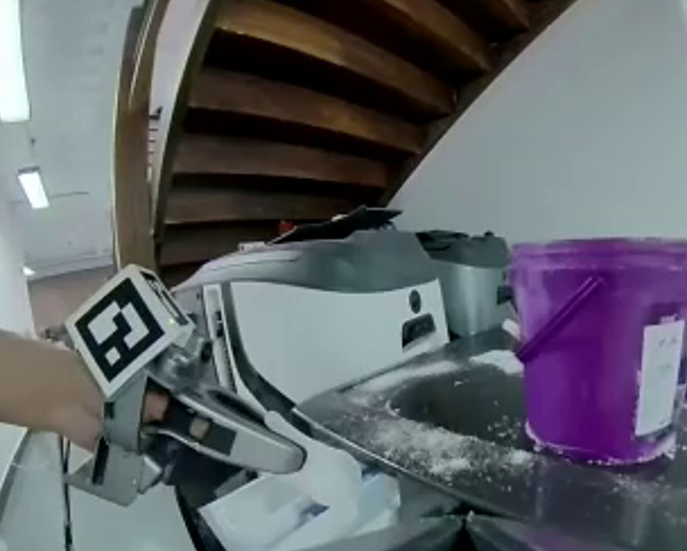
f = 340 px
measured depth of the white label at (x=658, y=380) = 0.15 m
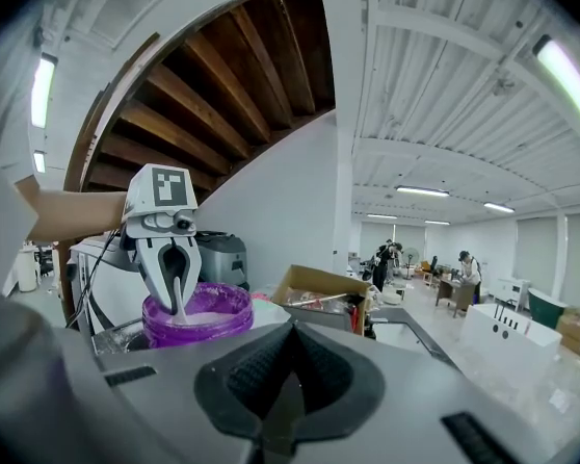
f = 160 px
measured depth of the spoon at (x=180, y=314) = 0.16 m
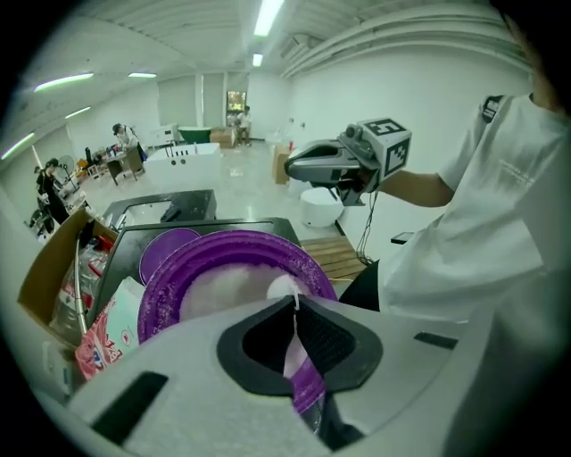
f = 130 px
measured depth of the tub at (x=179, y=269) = 0.11 m
